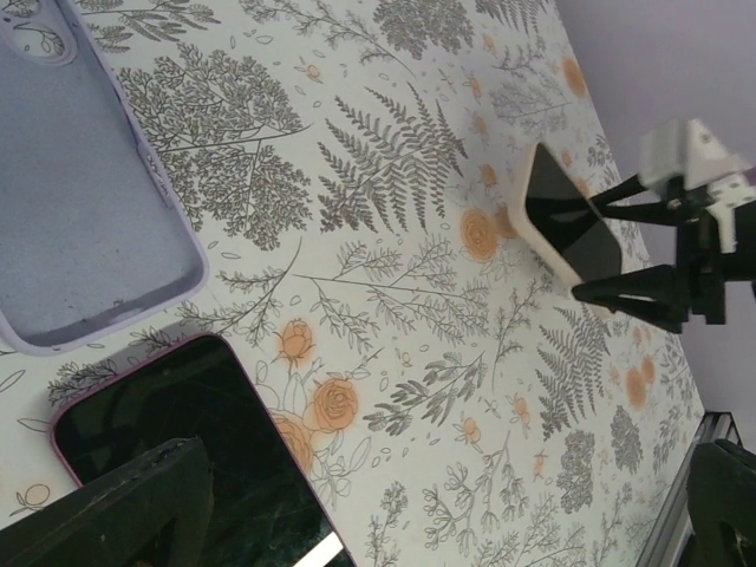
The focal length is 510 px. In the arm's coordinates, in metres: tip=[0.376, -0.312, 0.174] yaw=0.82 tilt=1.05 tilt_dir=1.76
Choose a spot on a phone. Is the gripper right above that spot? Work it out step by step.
Phone: at (186, 396)
Going straight down, the gripper lands at: (162, 465)
Error right in the image ≈ 0.002 m
Error up in the image ≈ 0.027 m
Image right, in the arm's axes = (cos(yaw), sin(yaw)) = (cos(0.82), sin(0.82)) = (0.682, 0.731)
Image up, in the arm's axes = (-sin(yaw), cos(yaw)) = (-0.731, 0.682)
Move = error right × image right + error up × image up = 0.002 × (0.682, 0.731) + 0.027 × (-0.731, 0.682) = (-0.018, 0.020) m
New position = tip + move = (0.376, -0.312) + (-0.018, 0.020) = (0.358, -0.292) m
Length of the move = √((-0.018)² + 0.020²) = 0.027 m
Lined up (within 0.02 m)? 0.027 ≥ 0.02, so no
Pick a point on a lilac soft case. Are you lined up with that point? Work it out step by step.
Lilac soft case: at (67, 235)
Going straight down, the gripper lands at: (162, 465)
Error right in the image ≈ -0.049 m
Error up in the image ≈ 0.085 m
Image right, in the arm's axes = (cos(yaw), sin(yaw)) = (cos(0.82), sin(0.82)) = (0.682, 0.731)
Image up, in the arm's axes = (-sin(yaw), cos(yaw)) = (-0.731, 0.682)
Move = error right × image right + error up × image up = -0.049 × (0.682, 0.731) + 0.085 × (-0.731, 0.682) = (-0.096, 0.022) m
New position = tip + move = (0.376, -0.312) + (-0.096, 0.022) = (0.280, -0.290) m
Length of the move = √((-0.096)² + 0.022²) = 0.098 m
Lined up (within 0.02 m)? 0.098 ≥ 0.02, so no
